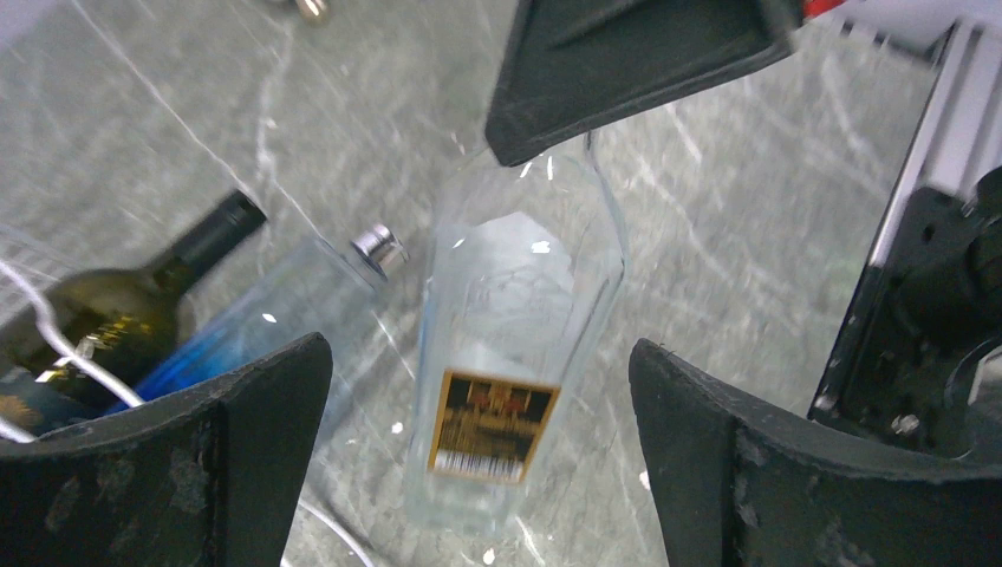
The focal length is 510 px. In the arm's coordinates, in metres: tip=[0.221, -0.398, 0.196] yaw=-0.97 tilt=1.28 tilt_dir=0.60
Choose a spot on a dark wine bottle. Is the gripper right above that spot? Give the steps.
Dark wine bottle: at (116, 304)
Going straight down, the gripper lands at: (482, 374)
Error right in the image ≈ -0.214 m
Error up in the image ≈ 0.059 m
Image right, in the arm's axes = (cos(yaw), sin(yaw)) = (cos(-0.97), sin(-0.97)) = (0.565, -0.825)
Image up, in the arm's axes = (-sin(yaw), cos(yaw)) = (0.825, 0.565)
Move = error right × image right + error up × image up = -0.214 × (0.565, -0.825) + 0.059 × (0.825, 0.565) = (-0.072, 0.210) m
New position = tip + move = (0.221, -0.398) + (-0.072, 0.210) = (0.149, -0.188) m
Length of the move = √((-0.072)² + 0.210²) = 0.222 m
Lined up (within 0.02 m)? 0.222 ≥ 0.02, so no
